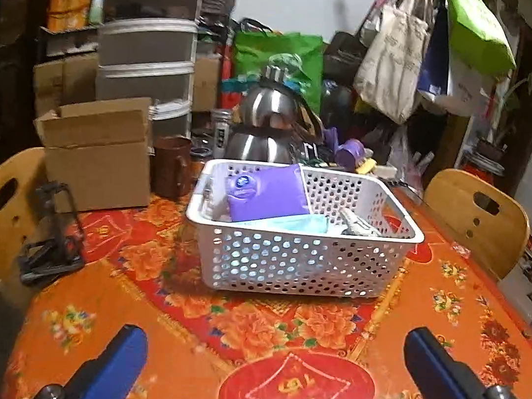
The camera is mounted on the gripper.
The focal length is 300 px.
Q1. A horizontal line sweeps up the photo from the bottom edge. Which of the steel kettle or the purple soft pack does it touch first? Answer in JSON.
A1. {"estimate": "the purple soft pack"}

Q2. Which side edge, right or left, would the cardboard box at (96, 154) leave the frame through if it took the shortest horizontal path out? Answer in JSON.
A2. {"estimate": "left"}

